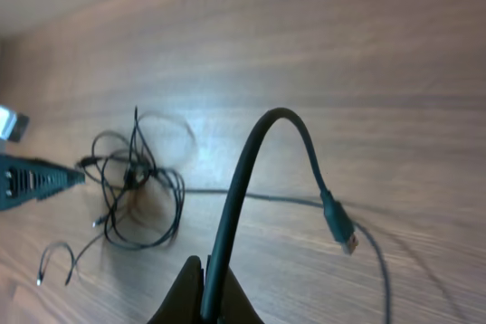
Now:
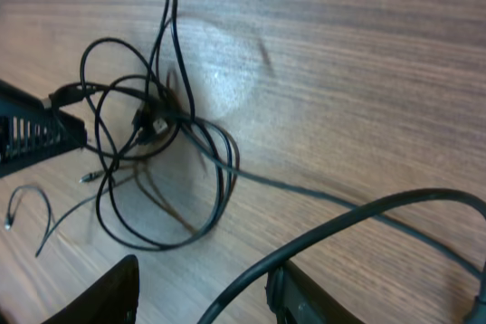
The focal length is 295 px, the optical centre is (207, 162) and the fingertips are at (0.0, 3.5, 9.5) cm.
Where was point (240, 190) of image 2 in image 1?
[187, 201]
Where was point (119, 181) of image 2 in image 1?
[119, 219]
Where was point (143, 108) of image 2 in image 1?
[129, 168]
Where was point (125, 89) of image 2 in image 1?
[117, 158]
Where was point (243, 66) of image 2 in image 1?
[178, 135]
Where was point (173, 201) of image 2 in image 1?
[152, 221]
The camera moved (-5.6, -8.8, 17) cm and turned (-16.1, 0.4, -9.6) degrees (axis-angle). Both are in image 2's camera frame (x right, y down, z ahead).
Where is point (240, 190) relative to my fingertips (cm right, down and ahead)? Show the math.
Same point in image 1: (187, 201)
Lens distortion: small
With the camera's turn undone = (187, 201) rotated by (16.1, -0.4, 9.6) degrees = (186, 114)
Disparity in y = 114 - 190 = -76 px
Pixels from centre = 114 - 162 = -48 px
Depth = (focal length * move down - pixels from centre * move ahead) / disparity = (295 * (-8.8) - (-48) * 17) / (-76) = (-2596 - (-816)) / (-76) = -1780 / (-76) = 23.4 cm
Right of the camera = (x - centre x) * depth / focal length = (240 - 207) * 23.4 / 295 = 2.6 cm
Down from the camera = (y - centre y) * depth / focal length = (190 - 162) * 23.4 / 295 = 2.2 cm
Offset = (right, down, depth) - fingertips = (2.6, 2.2, 23.4) - (0.0, 3.5, 9.5) = (2.6, -1.3, 13.9) cm
Is that point where the fingertips would close? no
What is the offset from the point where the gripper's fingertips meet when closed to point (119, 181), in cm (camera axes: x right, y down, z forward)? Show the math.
Same point in image 1: (119, 219)
Lens distortion: small
With the camera's turn undone = (119, 219) rotated by (16.1, -0.4, 9.6) degrees = (116, 120)
Disparity in y = 120 - 181 = -61 px
Pixels from centre = 120 - 162 = -42 px
Depth = (focal length * move down - pixels from centre * move ahead) / disparity = (295 * (-8.8) - (-42) * 17) / (-61) = (-2596 - (-714)) / (-61) = -1882 / (-61) = 30.9 cm
Right of the camera = (x - centre x) * depth / focal length = (119 - 207) * 30.9 / 295 = -9.2 cm
Down from the camera = (y - centre y) * depth / focal length = (181 - 162) * 30.9 / 295 = 2.0 cm
Offset = (right, down, depth) - fingertips = (-9.2, 2.0, 30.9) - (0.0, 3.5, 9.5) = (-9.2, -1.5, 21.4) cm
Is that point where the fingertips would close? no
